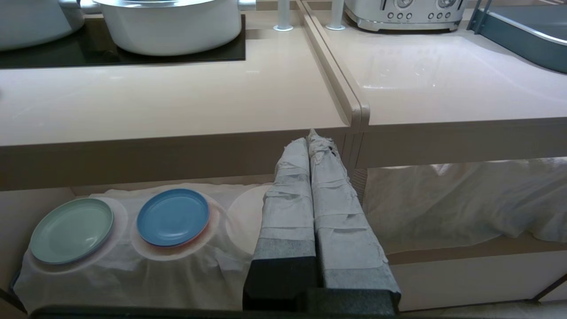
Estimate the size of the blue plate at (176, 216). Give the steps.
Real span ≈ 19.5 cm
Edges: (138, 229), (208, 206)
Span in pixels = √((208 - 138)² + (229 - 206)²) = 74 px
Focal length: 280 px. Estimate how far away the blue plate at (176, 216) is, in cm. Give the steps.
Distance = focal length · real span / span in pixels = 280 · 19.5 / 74 = 73.8 cm
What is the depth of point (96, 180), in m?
0.477
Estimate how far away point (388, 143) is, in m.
0.481
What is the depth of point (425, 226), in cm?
82.8
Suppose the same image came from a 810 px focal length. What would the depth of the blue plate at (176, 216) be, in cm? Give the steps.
Distance = focal length · real span / span in pixels = 810 · 19.5 / 74 = 213.4 cm
